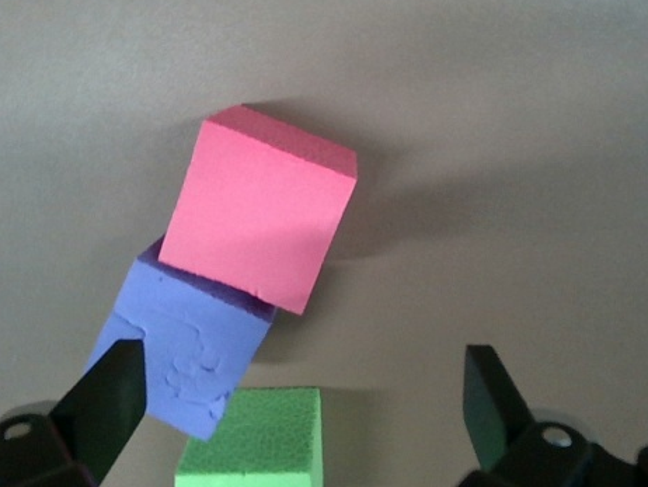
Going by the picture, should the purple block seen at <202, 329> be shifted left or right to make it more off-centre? left
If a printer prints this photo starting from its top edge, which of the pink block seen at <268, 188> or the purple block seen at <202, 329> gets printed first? the pink block
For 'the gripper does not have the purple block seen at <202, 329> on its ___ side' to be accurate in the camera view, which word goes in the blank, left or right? right
